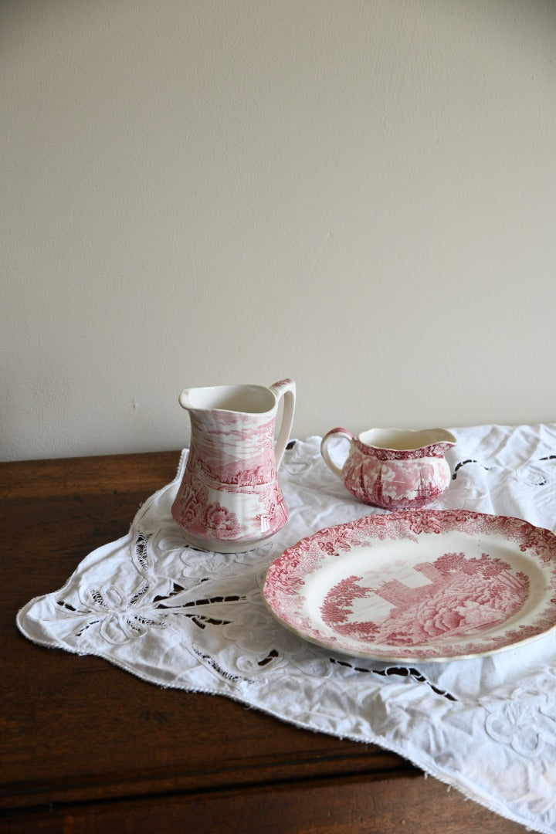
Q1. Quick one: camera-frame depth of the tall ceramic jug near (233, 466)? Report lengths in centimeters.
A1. Approximately 103.3 cm

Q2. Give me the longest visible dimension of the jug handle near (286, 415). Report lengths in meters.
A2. Approximately 0.085 m

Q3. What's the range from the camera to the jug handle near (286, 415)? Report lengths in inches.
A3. Approximately 44.3 in

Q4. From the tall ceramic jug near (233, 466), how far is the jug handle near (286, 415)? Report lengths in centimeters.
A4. Approximately 11.2 cm

